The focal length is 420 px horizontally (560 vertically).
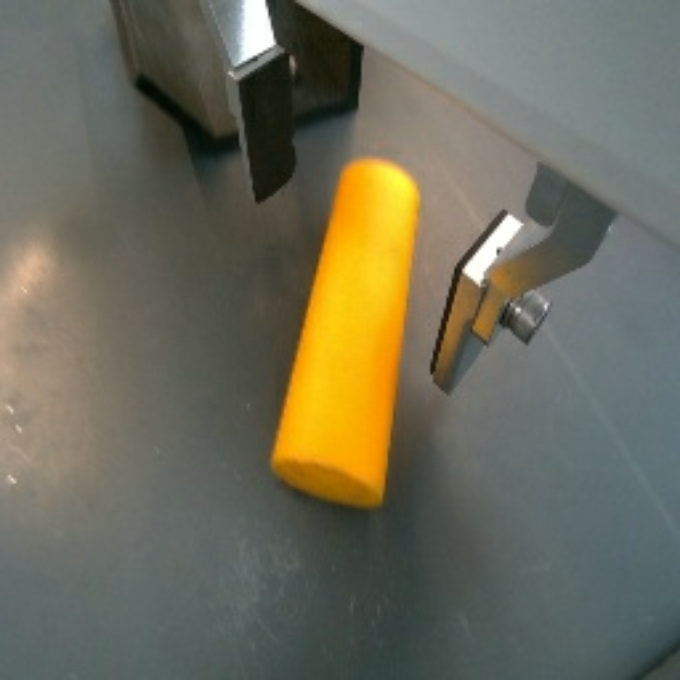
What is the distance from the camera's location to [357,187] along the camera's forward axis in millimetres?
163

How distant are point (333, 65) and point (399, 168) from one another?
0.059 meters

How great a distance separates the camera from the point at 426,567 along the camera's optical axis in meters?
0.127

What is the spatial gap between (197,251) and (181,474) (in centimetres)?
7.3

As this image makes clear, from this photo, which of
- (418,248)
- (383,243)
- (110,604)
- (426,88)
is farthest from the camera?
(426,88)

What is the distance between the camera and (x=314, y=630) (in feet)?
0.388

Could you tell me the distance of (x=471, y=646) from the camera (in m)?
0.119

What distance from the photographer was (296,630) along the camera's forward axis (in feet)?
0.388

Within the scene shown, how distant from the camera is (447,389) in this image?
12.6 cm

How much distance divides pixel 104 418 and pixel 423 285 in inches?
4.97

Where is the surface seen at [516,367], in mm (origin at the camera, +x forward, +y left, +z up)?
(159, -71, -8)

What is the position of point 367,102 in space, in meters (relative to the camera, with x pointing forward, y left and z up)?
(0.224, -0.019, 0.097)

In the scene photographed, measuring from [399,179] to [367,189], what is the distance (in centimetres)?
1.5

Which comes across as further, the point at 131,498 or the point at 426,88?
the point at 426,88

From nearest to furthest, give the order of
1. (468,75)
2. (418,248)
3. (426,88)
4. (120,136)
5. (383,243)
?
(468,75) → (383,243) → (418,248) → (120,136) → (426,88)

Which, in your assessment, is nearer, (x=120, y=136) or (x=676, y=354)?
(x=676, y=354)

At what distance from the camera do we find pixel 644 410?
0.505 feet

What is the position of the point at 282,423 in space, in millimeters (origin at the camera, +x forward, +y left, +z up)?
(128, 15, -19)

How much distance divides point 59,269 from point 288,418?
0.113 meters

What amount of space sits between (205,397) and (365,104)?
0.148m

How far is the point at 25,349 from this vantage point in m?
0.152

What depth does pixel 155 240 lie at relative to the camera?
0.579ft

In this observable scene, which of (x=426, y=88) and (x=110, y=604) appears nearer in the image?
(x=110, y=604)
